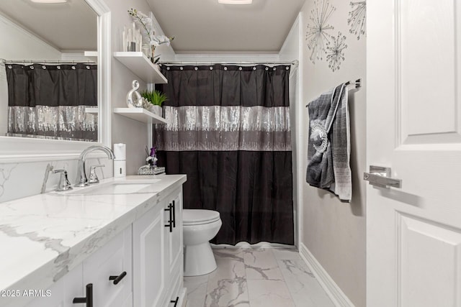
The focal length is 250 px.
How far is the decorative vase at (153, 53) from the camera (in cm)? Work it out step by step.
Opposite edges: (153, 45), (153, 62)
True size ≈ 14.5 cm
Size in the image = 62 − 45 = 17 px
Depth = focal length × true size / size in the image = 250 × 14.5 / 17 = 213.2 cm
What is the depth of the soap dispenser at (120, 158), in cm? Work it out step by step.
Opposite edges: (119, 143), (120, 177)
True size ≈ 22.6 cm
Size in the image = √((120 − 119)² + (177 − 143)²) = 34 px
Depth = focal length × true size / size in the image = 250 × 22.6 / 34 = 166.2 cm
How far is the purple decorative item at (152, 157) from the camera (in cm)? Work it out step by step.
Opposite edges: (152, 147), (152, 166)
True size ≈ 16.5 cm
Size in the image = 166 − 147 = 19 px
Depth = focal length × true size / size in the image = 250 × 16.5 / 19 = 217.1 cm
